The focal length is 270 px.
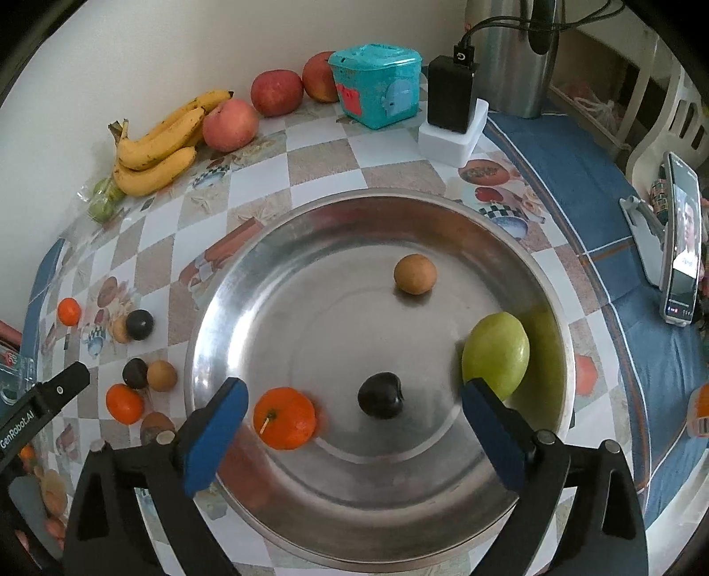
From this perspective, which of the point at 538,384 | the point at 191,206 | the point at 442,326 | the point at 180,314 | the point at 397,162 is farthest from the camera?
the point at 191,206

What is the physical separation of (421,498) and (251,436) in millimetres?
116

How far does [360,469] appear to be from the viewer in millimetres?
144

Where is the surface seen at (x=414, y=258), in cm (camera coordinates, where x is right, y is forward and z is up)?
(3.9, 16.7, 2.9)

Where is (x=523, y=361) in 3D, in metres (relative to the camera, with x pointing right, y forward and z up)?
(0.091, 0.122, -0.030)

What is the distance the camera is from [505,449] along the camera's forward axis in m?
0.07

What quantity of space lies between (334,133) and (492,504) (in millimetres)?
354

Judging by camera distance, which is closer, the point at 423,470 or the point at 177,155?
the point at 423,470

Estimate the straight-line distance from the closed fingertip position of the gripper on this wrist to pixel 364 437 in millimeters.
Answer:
50

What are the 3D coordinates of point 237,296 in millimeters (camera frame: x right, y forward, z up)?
(-80, 177, 6)

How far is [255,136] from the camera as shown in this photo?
28.8 centimetres

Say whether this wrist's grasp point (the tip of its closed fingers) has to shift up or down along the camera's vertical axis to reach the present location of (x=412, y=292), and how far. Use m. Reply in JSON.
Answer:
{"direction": "up", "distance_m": 0.045}

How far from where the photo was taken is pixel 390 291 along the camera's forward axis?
0.18m

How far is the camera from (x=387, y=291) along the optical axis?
184 mm

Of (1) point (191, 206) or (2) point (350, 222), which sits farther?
(1) point (191, 206)

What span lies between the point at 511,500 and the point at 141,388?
28.1 cm

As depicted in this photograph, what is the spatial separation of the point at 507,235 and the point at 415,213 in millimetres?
64

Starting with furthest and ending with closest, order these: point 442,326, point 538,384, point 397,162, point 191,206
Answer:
point 191,206
point 397,162
point 442,326
point 538,384

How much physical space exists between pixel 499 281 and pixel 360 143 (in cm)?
19.7

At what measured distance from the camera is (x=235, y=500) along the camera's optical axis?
4.54 inches

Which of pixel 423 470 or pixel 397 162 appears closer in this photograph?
pixel 423 470

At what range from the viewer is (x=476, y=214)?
0.522ft

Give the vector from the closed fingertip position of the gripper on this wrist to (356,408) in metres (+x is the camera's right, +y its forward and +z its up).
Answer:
(0.001, 0.031, -0.027)

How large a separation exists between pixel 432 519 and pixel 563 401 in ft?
0.33

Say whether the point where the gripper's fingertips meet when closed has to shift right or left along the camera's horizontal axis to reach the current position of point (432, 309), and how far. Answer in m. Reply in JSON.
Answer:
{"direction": "right", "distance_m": 0.051}

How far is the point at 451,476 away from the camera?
13.4 cm

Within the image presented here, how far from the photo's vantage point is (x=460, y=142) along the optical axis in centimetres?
19.6
